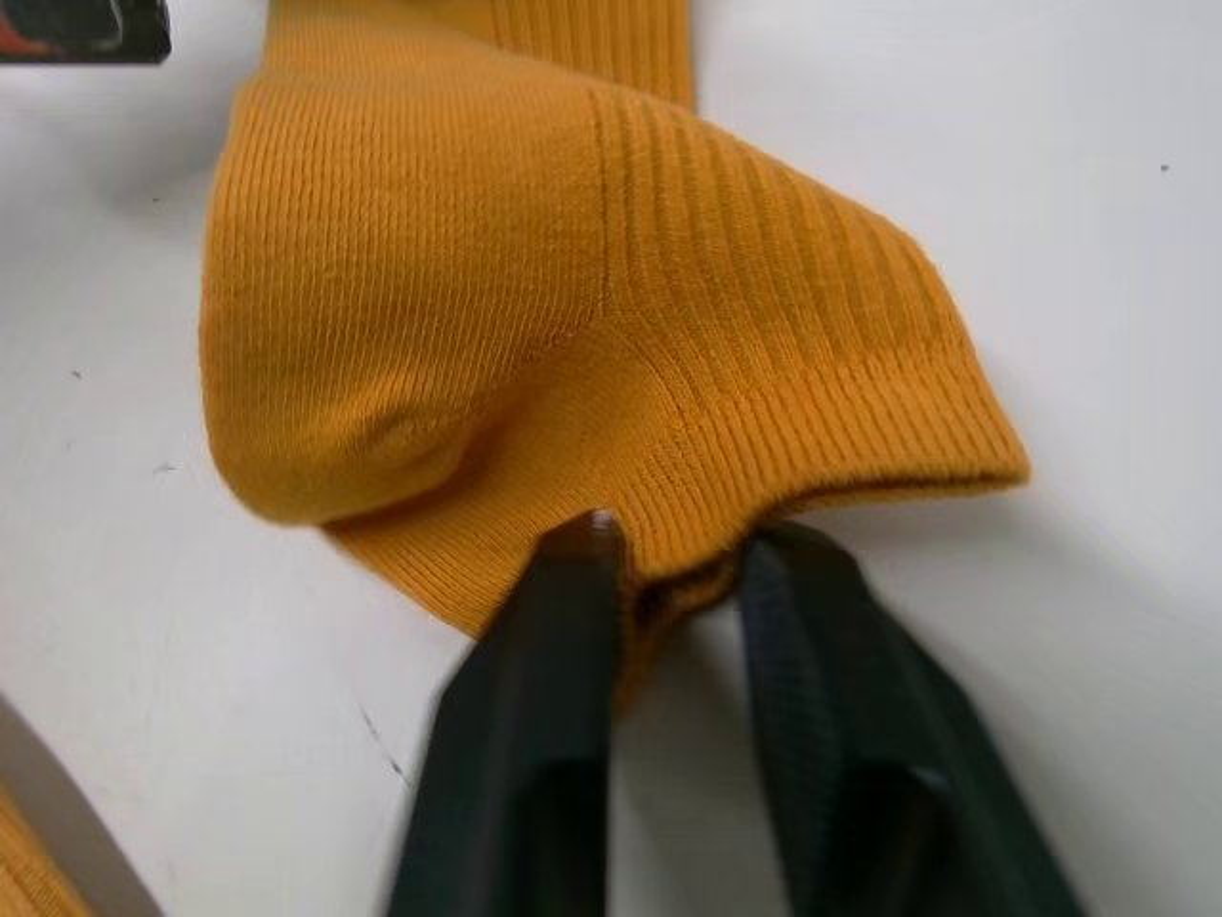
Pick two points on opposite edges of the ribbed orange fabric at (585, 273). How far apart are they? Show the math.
Real size ≈ 8.0 cm
Edge pixels: (218, 466), (787, 168)
Size in pixels = sqrt((787 - 218)^2 + (466 - 168)^2) = 642 px
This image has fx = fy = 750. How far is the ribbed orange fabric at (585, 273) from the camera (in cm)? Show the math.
Distance = focal length * real size / size in pixels = 750 * 8.0 / 642 = 9.3 cm
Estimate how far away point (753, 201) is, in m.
0.10
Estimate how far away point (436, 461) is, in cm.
9.9
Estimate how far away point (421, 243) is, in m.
0.09
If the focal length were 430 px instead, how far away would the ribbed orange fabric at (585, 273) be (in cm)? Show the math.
Distance = focal length * real size / size in pixels = 430 * 8.0 / 642 = 5.4 cm
